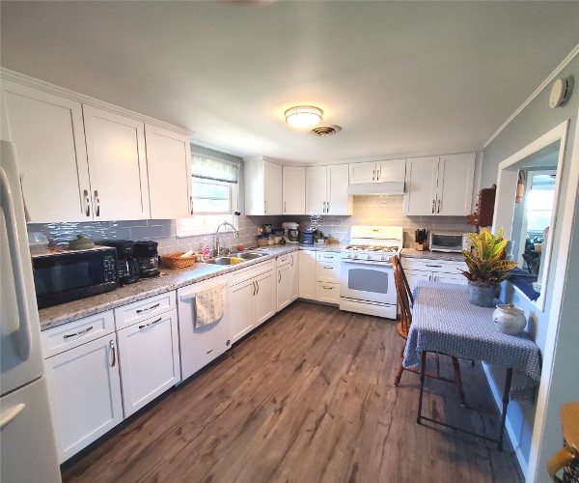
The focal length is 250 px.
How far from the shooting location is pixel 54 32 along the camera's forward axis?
1.10 m

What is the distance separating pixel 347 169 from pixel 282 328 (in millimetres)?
2469

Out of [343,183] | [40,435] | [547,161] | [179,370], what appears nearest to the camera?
[40,435]

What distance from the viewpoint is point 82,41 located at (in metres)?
1.16

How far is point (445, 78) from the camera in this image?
147 centimetres

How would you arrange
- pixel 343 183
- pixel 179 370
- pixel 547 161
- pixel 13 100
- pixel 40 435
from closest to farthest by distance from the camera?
1. pixel 40 435
2. pixel 13 100
3. pixel 179 370
4. pixel 547 161
5. pixel 343 183

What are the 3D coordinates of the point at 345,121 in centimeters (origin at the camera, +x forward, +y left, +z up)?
(216, -48, 102)

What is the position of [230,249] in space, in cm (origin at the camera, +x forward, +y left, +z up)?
(342, 80, -11)

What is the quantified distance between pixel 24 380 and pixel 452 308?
2345 mm

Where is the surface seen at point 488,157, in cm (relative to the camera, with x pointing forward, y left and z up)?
(282, -221, 92)

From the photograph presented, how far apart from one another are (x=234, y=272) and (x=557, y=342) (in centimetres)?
231

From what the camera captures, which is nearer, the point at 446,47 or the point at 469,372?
the point at 446,47

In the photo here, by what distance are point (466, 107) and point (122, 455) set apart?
329 cm

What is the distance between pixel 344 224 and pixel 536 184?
2.44 m

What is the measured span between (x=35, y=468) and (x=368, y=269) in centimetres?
324

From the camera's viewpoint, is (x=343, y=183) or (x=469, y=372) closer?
(x=469, y=372)

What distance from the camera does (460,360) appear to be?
2.62 metres

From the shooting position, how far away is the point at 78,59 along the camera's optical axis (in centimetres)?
130

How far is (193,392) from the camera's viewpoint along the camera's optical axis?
82.3 inches

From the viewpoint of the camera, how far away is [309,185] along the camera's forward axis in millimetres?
4141

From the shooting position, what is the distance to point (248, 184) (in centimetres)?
372

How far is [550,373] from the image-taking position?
123cm

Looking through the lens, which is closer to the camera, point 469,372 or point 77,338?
point 77,338
